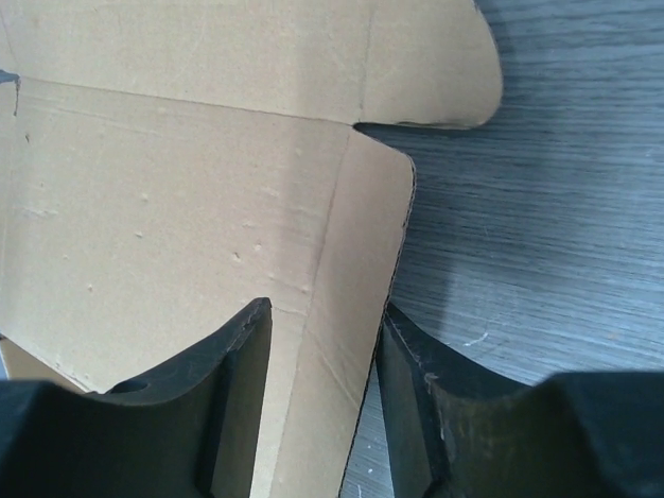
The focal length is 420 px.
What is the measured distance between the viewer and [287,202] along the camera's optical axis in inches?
7.35

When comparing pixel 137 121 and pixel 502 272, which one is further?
pixel 137 121

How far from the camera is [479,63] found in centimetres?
13.8

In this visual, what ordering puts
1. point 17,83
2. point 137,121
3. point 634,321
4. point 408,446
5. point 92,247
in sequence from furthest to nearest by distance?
1. point 17,83
2. point 92,247
3. point 137,121
4. point 634,321
5. point 408,446

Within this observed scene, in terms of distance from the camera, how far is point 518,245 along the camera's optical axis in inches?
5.98

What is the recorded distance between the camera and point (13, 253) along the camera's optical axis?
295 millimetres

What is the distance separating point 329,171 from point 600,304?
0.11 metres

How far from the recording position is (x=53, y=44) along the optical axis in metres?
0.25

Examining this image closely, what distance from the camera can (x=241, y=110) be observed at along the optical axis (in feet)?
0.62

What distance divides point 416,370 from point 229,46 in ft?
0.54

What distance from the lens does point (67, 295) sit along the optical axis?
266mm

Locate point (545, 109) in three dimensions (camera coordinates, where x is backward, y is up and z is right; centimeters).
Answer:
(-13.4, 4.4, 6.8)

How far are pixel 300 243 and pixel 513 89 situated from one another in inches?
4.01

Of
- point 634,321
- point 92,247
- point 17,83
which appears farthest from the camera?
point 17,83

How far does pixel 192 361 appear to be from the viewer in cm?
8.7

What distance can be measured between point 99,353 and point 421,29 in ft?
0.81

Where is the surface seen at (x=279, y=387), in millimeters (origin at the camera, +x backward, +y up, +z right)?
(-208, -69, -26)

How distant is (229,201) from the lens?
0.20 meters

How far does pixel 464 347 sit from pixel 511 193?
0.07m

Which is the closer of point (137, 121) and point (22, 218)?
point (137, 121)

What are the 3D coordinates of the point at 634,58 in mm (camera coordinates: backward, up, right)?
(-119, 54, 86)

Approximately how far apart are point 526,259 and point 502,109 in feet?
0.17

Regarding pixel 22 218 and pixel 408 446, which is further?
pixel 22 218
